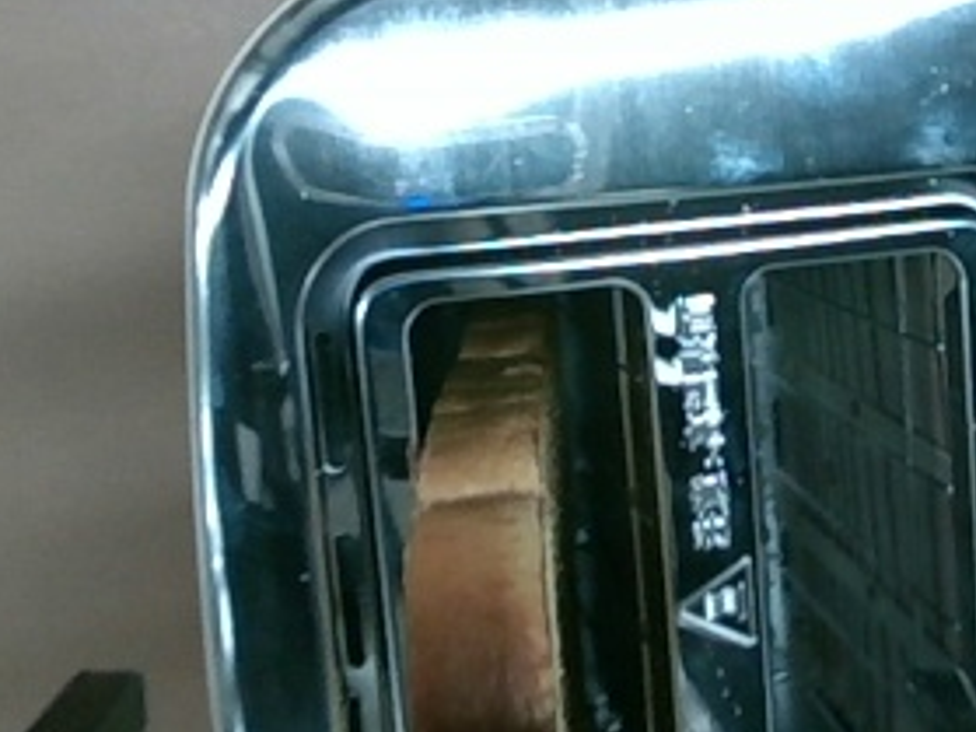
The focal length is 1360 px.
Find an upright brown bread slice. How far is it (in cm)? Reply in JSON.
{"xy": [491, 705], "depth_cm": 16.4}
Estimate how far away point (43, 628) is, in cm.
37.3
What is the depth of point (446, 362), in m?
0.213
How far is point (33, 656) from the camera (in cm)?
37.4
